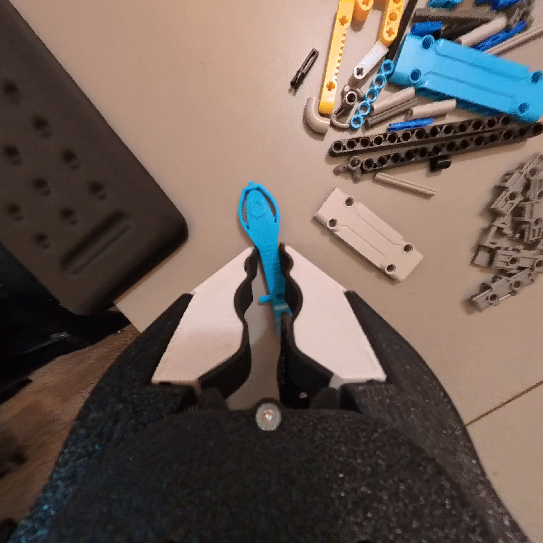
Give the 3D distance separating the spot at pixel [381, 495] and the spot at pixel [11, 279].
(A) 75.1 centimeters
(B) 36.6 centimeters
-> B
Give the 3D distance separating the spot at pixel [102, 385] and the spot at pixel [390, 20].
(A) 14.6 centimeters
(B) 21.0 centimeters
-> B
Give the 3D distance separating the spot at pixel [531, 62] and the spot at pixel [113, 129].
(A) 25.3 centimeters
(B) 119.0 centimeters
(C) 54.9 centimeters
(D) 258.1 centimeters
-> A
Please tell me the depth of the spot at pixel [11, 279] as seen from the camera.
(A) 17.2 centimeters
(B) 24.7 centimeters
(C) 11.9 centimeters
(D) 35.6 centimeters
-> B
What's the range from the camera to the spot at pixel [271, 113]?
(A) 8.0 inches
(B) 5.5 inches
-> B
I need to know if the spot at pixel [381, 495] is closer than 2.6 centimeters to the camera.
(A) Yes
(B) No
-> B
